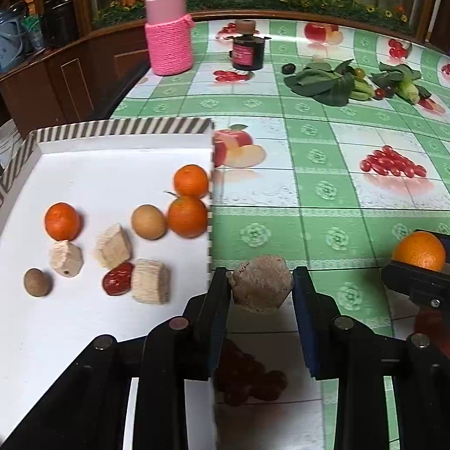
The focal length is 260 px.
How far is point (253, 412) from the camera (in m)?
0.120
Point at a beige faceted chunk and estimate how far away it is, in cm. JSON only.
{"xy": [261, 283], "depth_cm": 10.8}
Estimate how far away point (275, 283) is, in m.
0.108
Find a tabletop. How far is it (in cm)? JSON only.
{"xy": [314, 135], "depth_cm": 29.0}
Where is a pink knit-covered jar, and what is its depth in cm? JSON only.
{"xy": [169, 33], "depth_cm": 32.2}
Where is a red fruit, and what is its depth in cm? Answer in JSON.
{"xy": [118, 278], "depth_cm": 14.8}
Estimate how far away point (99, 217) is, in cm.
18.9
